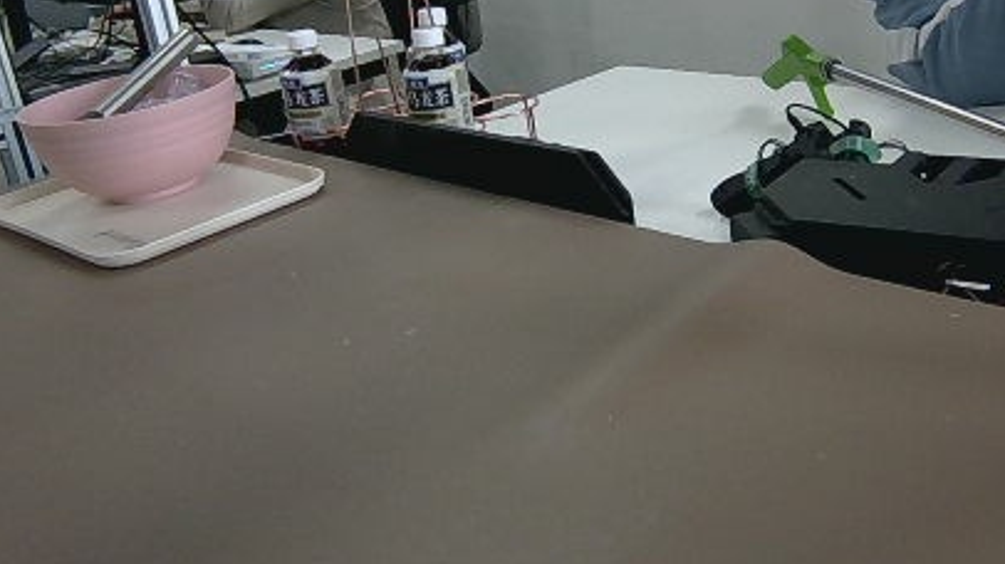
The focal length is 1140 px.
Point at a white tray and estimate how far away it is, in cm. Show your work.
Location: (246, 186)
Opposite edges: (24, 232), (320, 184)
Size in pixels = sqrt((320 - 24)^2 + (232 - 184)^2) = 300 px
Actual size: about 26.2 cm
Distance from the camera = focal length * actual size / size in pixels = 1140 * 26.2 / 300 = 99.6 cm
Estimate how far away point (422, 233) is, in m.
0.907
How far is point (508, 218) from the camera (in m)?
0.913
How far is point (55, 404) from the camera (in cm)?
70.3
